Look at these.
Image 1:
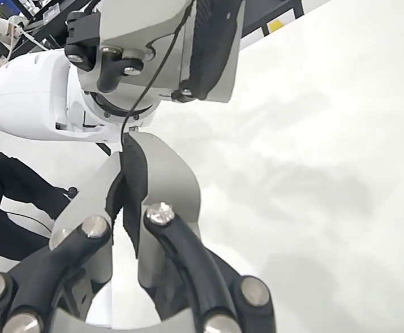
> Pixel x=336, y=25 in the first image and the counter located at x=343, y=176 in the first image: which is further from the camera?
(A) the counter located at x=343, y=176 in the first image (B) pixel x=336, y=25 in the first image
B
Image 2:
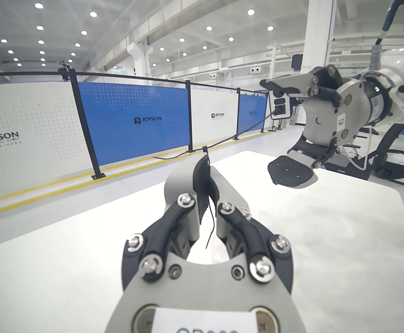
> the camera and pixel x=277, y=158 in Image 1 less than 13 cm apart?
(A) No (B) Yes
A
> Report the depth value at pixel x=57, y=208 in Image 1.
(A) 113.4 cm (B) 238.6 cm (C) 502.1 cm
A
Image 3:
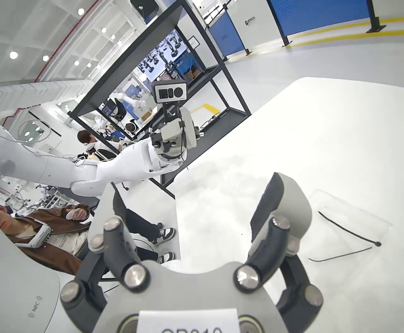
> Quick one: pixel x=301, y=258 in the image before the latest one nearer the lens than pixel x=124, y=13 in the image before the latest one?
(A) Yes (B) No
A
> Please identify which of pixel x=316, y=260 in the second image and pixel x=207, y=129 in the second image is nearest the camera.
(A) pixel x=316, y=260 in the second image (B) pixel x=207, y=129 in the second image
A
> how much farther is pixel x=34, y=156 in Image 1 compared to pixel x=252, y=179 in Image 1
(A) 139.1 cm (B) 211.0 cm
A
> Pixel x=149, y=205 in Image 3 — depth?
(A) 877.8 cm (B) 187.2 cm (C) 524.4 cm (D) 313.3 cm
B
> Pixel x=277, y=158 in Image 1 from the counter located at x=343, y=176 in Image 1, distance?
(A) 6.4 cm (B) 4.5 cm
A
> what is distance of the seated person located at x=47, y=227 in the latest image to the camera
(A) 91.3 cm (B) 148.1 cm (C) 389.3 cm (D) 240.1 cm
A
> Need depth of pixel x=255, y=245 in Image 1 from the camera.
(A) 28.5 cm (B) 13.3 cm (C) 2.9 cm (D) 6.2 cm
A
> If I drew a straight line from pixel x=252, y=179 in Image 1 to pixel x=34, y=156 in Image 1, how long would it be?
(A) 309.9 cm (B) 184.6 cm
B
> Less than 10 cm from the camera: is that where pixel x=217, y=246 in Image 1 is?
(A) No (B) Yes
A
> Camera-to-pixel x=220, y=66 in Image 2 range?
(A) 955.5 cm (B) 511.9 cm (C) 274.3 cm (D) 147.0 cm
B
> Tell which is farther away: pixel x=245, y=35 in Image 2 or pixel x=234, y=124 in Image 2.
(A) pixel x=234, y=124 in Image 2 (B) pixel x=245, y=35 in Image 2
B
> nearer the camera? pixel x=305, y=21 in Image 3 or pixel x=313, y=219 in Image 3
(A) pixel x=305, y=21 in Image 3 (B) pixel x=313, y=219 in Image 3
B
